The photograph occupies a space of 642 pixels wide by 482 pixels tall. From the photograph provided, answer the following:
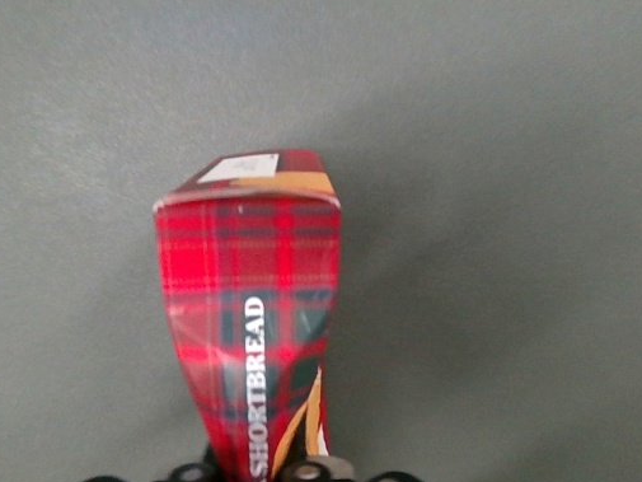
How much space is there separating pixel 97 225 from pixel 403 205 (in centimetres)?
14.0

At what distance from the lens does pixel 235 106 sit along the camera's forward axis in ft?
0.711

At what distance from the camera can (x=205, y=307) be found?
109 millimetres

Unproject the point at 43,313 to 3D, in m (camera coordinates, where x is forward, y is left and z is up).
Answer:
(0.220, 0.129, -0.034)

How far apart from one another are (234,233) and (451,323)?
0.166 m

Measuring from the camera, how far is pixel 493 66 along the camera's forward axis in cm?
22.8

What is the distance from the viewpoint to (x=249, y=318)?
10.8cm

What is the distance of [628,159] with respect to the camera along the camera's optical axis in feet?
0.797

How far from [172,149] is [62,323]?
0.096 meters

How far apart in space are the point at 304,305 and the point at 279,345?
0.034ft

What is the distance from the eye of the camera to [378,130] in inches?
8.90

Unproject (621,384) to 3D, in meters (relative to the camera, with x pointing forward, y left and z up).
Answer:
(0.263, -0.158, -0.076)

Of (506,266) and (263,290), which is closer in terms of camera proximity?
(263,290)

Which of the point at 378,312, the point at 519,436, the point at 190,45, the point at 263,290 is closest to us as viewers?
the point at 263,290

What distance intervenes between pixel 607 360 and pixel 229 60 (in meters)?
0.238

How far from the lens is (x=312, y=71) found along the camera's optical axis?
8.61 inches

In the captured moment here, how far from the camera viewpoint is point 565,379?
0.258m

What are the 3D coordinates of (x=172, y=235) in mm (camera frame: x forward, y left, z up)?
(110, 34, 1)

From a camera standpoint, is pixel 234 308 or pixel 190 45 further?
pixel 190 45

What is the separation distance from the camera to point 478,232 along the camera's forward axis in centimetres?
24.0

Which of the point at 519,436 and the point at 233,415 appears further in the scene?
the point at 519,436

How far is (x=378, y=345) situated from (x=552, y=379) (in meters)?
0.095

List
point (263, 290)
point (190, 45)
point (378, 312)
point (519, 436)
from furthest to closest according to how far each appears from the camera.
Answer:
1. point (519, 436)
2. point (378, 312)
3. point (190, 45)
4. point (263, 290)
